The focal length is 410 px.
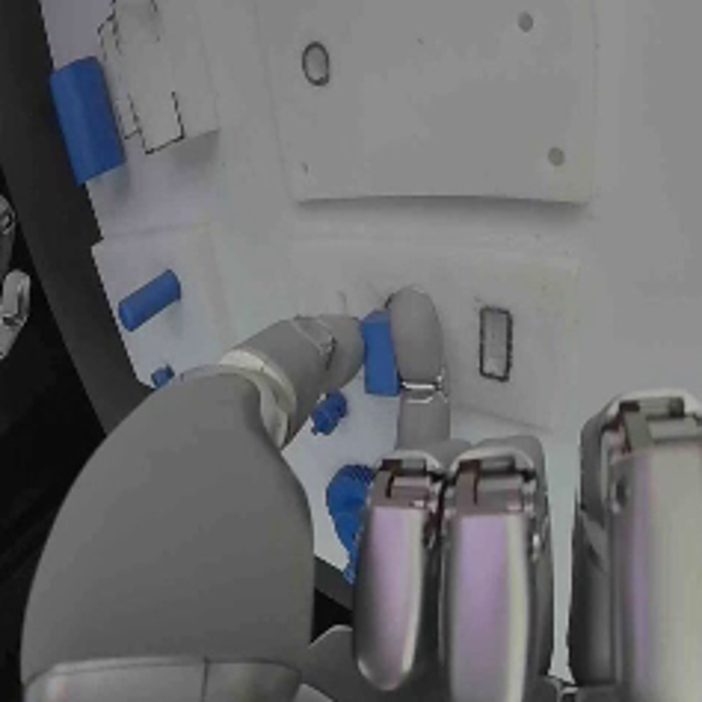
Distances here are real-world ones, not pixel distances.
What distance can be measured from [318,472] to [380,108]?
0.18 meters

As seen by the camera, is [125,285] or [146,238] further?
[125,285]

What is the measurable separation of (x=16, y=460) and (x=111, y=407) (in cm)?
62.2

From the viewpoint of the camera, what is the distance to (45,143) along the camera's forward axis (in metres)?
0.31

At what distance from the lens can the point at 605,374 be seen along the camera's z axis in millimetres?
126

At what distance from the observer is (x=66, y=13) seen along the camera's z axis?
0.20 meters

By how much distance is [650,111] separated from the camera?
8.8 centimetres

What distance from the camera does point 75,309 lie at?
439mm

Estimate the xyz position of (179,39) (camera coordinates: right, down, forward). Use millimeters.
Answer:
(-75, -112, 154)

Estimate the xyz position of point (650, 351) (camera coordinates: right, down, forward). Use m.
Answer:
(0.099, -0.002, 0.113)

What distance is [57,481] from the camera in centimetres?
91.5

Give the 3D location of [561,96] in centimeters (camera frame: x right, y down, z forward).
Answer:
(5.8, -5.8, 9.8)

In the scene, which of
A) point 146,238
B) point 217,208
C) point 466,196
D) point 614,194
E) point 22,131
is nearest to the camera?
point 614,194

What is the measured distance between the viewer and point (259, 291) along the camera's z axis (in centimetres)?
21.3

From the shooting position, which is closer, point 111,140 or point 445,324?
point 445,324

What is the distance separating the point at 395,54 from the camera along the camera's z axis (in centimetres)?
11.8

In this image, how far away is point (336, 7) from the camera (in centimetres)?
12.0

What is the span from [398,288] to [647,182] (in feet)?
0.31

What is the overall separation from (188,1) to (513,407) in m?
0.20

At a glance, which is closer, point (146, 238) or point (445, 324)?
point (445, 324)

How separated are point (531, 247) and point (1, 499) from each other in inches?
47.96

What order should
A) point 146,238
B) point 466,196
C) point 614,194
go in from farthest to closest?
point 146,238 → point 466,196 → point 614,194

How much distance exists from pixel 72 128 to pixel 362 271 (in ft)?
0.65
